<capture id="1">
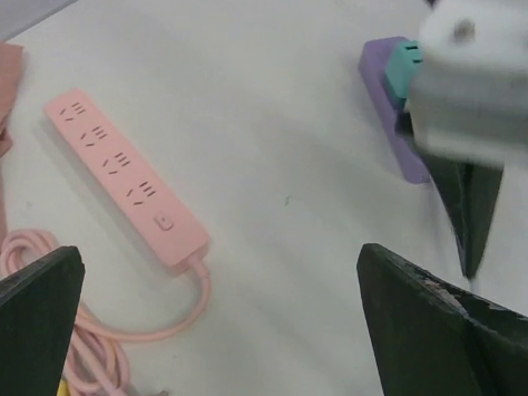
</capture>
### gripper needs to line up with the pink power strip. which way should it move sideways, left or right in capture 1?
Left.

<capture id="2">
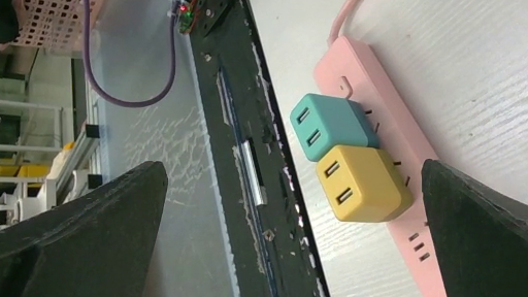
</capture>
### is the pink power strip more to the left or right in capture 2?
Right.

